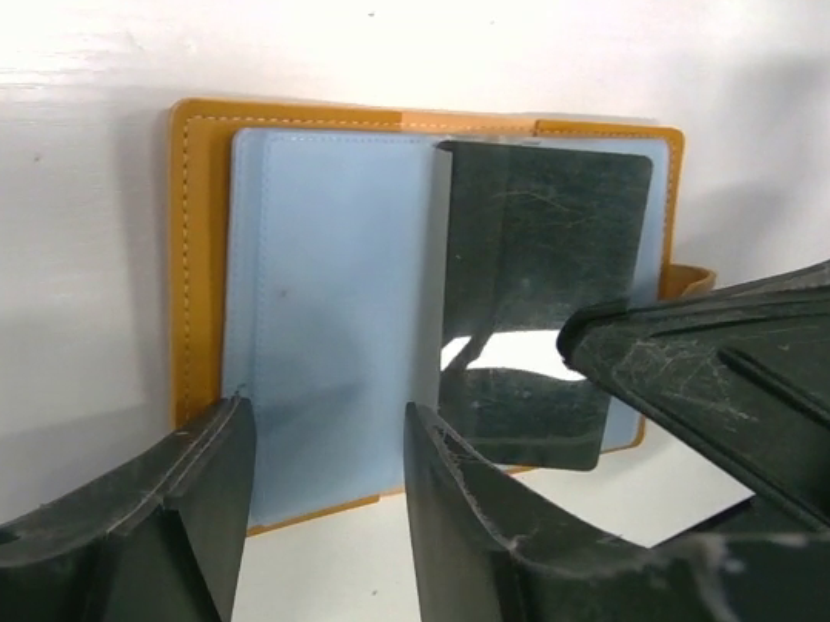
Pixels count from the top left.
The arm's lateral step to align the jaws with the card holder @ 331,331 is 1mm right.
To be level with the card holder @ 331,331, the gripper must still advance 22mm.
